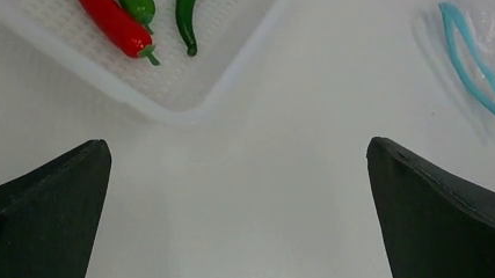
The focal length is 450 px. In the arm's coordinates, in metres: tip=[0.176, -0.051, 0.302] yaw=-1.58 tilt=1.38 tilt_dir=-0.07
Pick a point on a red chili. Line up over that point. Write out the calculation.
Red chili: pixel (121, 28)
Spot straight below the gripper: (130, 265)
Error right in the picture ≈ -0.040 m
Error up in the picture ≈ 0.212 m
Picture right, in the arm's axes = (cos(yaw), sin(yaw)) = (cos(-1.58), sin(-1.58)) = (-0.009, -1.000)
Picture up, in the arm's axes = (-sin(yaw), cos(yaw)) = (1.000, -0.009)
Move = error right · picture right + error up · picture up = -0.040 · (-0.009, -1.000) + 0.212 · (1.000, -0.009) = (0.212, 0.038) m
Target = tip + move = (0.176, -0.051) + (0.212, 0.038) = (0.388, -0.013) m
Distance to move = √(0.212² + 0.038²) = 0.215 m
Lined up already (within 0.02 m)? 0.215 ≥ 0.02, so no
